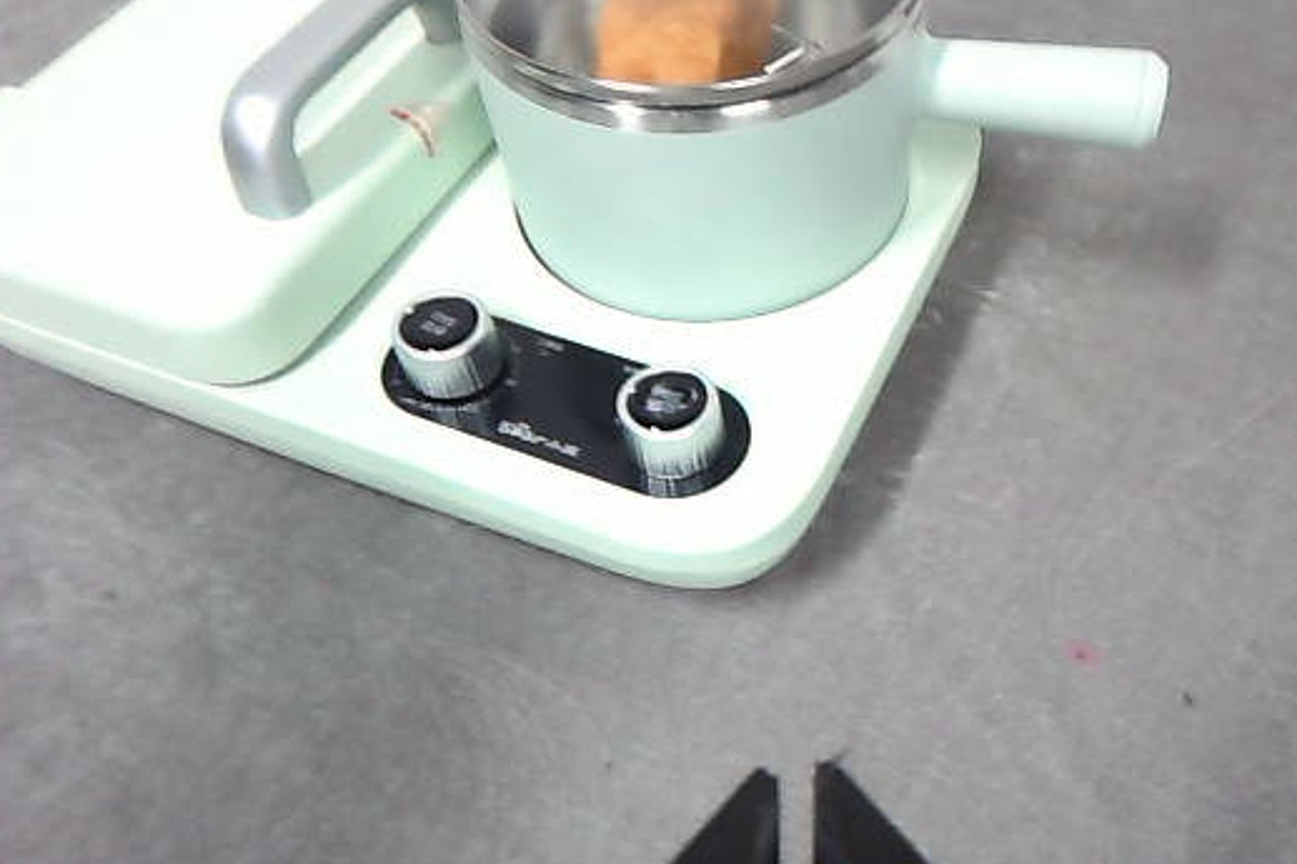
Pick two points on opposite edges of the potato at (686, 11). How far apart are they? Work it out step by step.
Actual size: about 6.0 cm
Edges: (602, 11), (779, 11)
Size in the image = 779 - 602 = 177 px
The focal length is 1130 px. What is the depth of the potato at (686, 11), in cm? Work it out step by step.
Distance from the camera = focal length * actual size / size in the image = 1130 * 6.0 / 177 = 38.3 cm
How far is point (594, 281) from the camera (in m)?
0.404
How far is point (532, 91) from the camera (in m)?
0.348
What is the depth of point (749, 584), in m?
0.407
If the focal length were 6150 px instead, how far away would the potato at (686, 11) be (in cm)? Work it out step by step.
Distance from the camera = focal length * actual size / size in the image = 6150 * 6.0 / 177 = 208.5 cm
